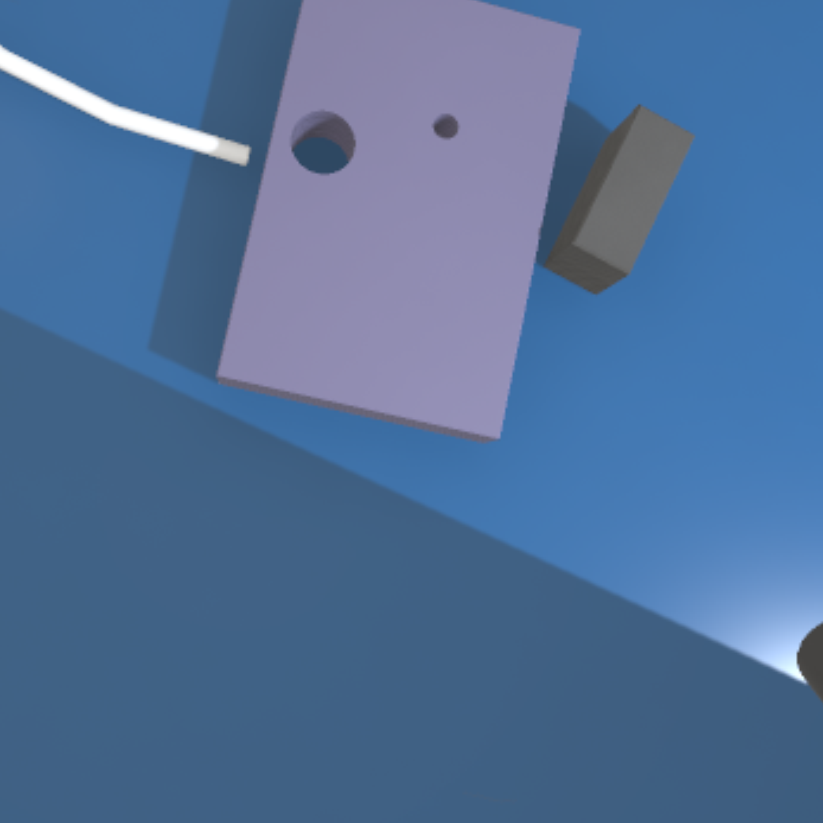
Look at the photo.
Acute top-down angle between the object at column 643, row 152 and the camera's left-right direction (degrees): 64
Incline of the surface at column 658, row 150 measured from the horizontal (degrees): 0
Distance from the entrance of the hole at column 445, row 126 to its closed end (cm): 1.6
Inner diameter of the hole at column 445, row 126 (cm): 0.9
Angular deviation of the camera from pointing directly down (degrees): 11
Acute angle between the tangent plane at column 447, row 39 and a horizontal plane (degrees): 0
